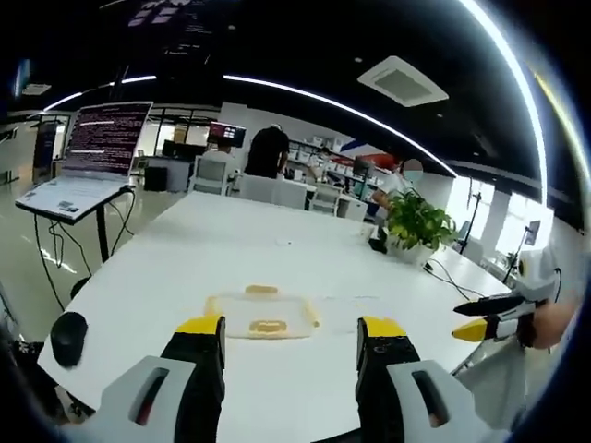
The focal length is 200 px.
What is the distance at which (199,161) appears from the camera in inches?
86.16

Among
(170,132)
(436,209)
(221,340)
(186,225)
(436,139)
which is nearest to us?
(221,340)

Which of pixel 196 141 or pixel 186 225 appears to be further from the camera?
pixel 196 141

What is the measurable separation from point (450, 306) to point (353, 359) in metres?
0.48

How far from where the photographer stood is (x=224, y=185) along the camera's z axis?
91.17 inches

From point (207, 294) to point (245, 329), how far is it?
10.8 cm

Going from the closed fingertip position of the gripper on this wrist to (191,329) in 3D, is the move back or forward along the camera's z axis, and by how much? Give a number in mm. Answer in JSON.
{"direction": "back", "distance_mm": 43}

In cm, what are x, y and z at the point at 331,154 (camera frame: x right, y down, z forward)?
(127.5, -237.2, 591.7)

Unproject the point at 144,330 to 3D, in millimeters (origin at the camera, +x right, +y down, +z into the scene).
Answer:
(-226, 157, 202)

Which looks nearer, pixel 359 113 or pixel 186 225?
pixel 186 225

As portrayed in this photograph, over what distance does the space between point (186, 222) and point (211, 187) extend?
6.112 feet

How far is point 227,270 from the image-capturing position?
434 millimetres

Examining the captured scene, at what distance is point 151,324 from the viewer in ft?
0.72

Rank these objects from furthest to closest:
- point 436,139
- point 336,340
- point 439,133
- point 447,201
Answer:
point 447,201 → point 436,139 → point 439,133 → point 336,340

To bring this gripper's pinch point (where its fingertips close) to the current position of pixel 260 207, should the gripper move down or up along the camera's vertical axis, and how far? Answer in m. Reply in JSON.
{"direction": "up", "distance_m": 0.169}

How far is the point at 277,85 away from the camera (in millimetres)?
3403

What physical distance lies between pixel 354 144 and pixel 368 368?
6.85 metres

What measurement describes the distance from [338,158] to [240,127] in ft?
12.51

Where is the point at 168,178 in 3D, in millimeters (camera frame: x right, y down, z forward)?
(-2821, -1125, 3703)

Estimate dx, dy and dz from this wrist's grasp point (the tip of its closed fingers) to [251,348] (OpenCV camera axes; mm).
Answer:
(-59, 132, 127)

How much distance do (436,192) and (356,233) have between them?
6.24m

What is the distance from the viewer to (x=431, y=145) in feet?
12.82

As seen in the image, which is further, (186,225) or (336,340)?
(186,225)

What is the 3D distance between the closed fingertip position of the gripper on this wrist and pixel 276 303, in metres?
0.27

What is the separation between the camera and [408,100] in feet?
6.98

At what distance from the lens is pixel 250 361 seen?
22.8 centimetres

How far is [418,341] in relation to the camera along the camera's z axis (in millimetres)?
308
